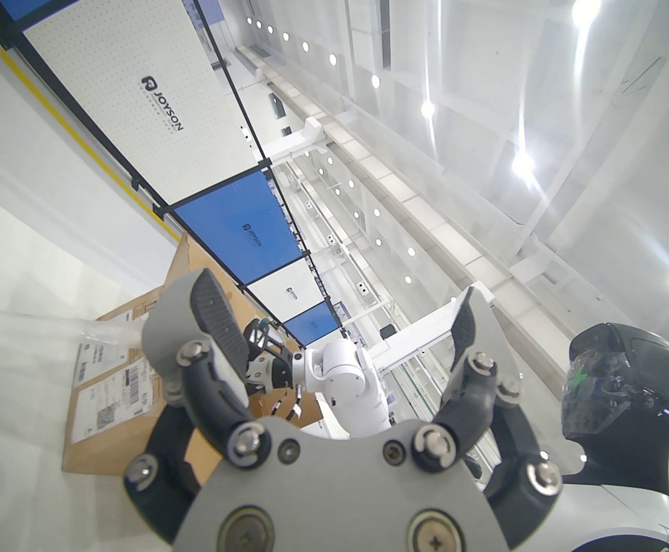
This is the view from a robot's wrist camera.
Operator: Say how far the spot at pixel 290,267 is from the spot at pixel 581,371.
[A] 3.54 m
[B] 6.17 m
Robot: [A]
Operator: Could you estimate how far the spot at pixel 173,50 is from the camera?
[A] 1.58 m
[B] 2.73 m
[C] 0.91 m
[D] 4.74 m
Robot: [A]
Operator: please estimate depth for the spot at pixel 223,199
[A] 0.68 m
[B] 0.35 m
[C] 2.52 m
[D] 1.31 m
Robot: [C]
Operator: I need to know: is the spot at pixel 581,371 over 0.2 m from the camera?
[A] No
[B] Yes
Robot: [B]
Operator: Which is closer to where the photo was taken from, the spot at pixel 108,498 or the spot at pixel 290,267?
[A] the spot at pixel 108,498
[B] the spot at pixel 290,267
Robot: [A]
